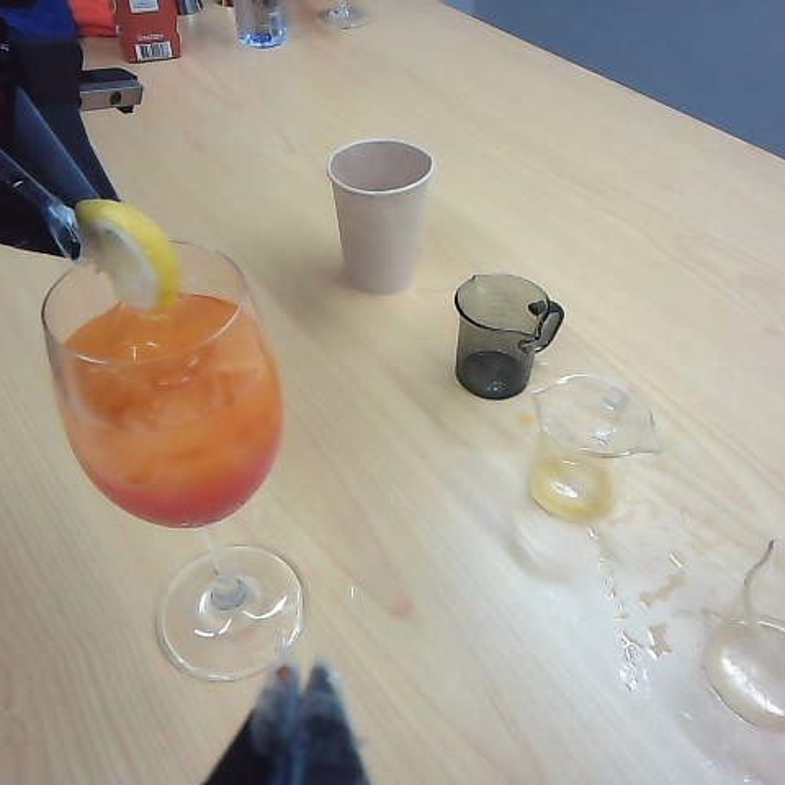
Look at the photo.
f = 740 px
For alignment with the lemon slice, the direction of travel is left.
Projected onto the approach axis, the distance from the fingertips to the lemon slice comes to 17.1 cm.
